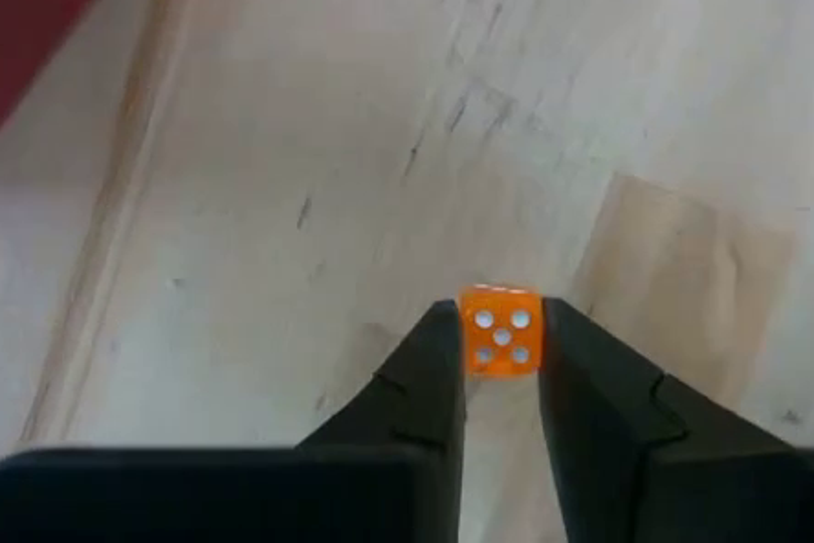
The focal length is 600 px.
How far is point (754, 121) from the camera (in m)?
0.127
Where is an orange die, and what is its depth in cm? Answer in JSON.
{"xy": [503, 321], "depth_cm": 10.5}
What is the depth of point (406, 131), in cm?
12.5
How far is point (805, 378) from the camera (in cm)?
13.0
